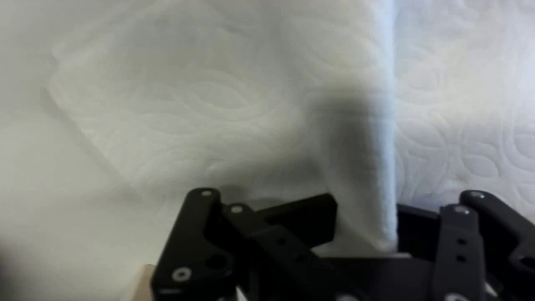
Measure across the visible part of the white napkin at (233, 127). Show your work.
True size ≈ 13.1 cm
Edges: (79, 127), (392, 127)
Size in the image = 392 − 79 = 313 px
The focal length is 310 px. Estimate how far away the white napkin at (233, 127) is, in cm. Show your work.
Distance = focal length × true size ÷ size in the image = 310 × 13.1 ÷ 313 = 13.0 cm
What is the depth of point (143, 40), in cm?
12.0
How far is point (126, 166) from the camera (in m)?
0.139
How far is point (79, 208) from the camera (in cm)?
14.8
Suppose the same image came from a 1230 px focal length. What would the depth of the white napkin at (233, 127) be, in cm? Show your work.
Distance = focal length × true size ÷ size in the image = 1230 × 13.1 ÷ 313 = 51.5 cm
